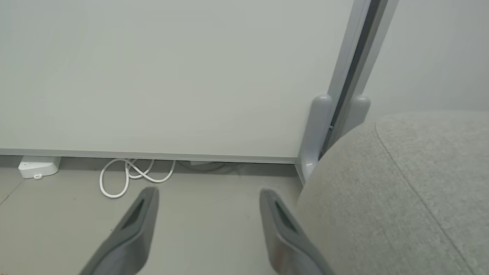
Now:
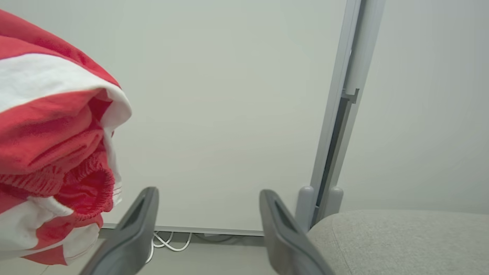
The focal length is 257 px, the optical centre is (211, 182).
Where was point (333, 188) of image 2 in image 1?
[358, 97]
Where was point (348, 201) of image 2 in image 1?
[374, 117]
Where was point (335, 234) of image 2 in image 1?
[386, 143]
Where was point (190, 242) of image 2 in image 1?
[173, 172]
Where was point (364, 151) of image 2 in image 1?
[409, 42]
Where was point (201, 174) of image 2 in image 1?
[180, 79]
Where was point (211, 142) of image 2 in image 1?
[192, 27]
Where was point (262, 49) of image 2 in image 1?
out of view
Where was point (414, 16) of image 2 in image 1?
out of view
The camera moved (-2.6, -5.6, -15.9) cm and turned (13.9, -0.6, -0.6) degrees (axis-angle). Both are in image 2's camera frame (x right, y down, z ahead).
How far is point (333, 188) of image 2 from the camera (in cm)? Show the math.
Same point in image 1: (358, 97)
Lens distortion: small
Without the rotation = (358, 97) rotated by (-13.9, 0.6, 0.6) degrees = (355, 163)
Parallax in y = 163 - 188 = -25 px
Pixels from centre = 163 - 182 = -19 px
Depth = (focal length * move down - pixels from centre * move ahead) / parallax = (257 * (-5.6) - (-19) * (-15.9)) / (-25) = (-1439.2 - 302.1) / (-25) = -1741.3 / (-25) = 69.7 cm
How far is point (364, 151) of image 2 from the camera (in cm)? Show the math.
Same point in image 1: (409, 42)
Lens distortion: too large to triangulate
Estimated depth: about 65.3 cm
